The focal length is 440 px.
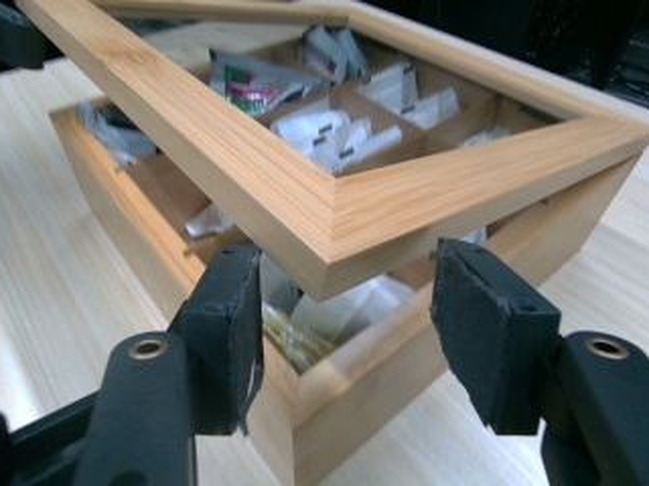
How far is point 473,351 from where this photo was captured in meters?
0.079

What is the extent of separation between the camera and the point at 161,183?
8.83 inches

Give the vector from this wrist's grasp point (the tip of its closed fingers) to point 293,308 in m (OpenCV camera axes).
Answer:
(-0.019, 0.022, 0.080)

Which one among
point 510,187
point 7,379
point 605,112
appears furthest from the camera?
point 605,112

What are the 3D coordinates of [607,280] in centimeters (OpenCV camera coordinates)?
(16.9, 2.2, 26.8)

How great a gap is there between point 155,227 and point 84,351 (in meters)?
0.091

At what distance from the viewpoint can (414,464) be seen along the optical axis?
18.8 cm

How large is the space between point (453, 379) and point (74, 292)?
0.694ft

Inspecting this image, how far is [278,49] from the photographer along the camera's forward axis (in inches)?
12.05

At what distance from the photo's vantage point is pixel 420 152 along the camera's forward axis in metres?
0.237

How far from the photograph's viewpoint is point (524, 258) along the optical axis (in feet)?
0.622

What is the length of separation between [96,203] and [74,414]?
0.719 ft

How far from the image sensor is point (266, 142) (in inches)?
4.73

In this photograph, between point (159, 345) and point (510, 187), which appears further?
point (510, 187)

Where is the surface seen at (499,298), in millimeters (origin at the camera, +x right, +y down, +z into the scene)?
(28, 9, 71)

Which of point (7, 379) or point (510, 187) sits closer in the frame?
point (510, 187)

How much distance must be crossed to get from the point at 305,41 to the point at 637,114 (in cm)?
32.1

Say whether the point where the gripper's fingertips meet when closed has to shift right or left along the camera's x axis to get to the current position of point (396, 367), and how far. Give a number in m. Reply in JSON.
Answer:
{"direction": "right", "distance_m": 0.020}

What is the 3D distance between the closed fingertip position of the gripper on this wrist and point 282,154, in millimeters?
33

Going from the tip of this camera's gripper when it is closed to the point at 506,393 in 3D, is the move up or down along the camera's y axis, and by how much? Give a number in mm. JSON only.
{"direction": "down", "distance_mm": 18}

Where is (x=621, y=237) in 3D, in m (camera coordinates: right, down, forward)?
(0.195, -0.003, 0.294)

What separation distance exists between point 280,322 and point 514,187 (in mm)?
90

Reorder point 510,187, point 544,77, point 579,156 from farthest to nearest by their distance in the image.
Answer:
point 544,77 → point 579,156 → point 510,187

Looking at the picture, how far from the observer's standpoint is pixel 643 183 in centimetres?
33.8

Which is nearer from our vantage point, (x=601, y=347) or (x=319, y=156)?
(x=601, y=347)

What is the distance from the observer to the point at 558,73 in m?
1.857

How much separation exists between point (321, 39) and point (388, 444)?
0.816ft
